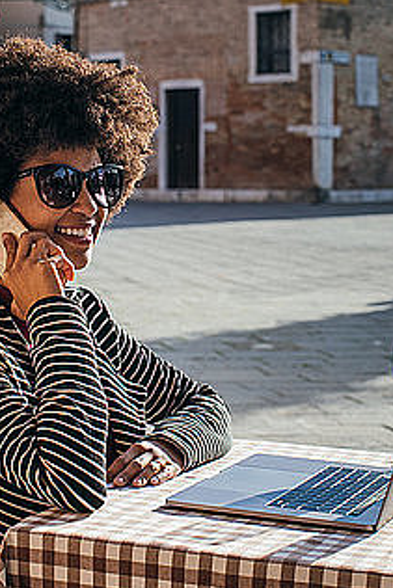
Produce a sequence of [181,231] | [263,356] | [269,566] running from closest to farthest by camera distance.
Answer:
[269,566] < [263,356] < [181,231]

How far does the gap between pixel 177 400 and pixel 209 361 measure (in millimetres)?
5963

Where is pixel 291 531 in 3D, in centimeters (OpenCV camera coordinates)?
(13, 33, 207)

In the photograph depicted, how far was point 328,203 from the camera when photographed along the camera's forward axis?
29.8 m

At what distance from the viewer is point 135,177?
2896 millimetres

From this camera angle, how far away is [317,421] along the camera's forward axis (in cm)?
704

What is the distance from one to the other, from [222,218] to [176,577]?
22.1 meters

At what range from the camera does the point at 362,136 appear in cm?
3101

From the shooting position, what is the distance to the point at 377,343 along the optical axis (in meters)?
9.59

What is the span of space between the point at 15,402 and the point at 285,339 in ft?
24.5

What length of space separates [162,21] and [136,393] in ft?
102

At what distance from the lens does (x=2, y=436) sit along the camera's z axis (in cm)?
229

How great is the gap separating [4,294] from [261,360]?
255 inches

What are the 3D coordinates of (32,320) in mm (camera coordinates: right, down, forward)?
(-262, 43, 2391)

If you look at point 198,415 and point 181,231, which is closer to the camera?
point 198,415

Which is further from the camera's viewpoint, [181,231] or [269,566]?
[181,231]

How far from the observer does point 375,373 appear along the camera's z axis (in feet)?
27.8

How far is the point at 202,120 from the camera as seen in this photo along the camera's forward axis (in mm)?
32200

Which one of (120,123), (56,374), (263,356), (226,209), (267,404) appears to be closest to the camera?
(56,374)

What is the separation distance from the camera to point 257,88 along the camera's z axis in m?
31.2

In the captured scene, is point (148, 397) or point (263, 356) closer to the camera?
point (148, 397)

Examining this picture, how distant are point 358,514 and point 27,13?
47289 millimetres

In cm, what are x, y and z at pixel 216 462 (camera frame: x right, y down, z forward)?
(4, 30, 265)
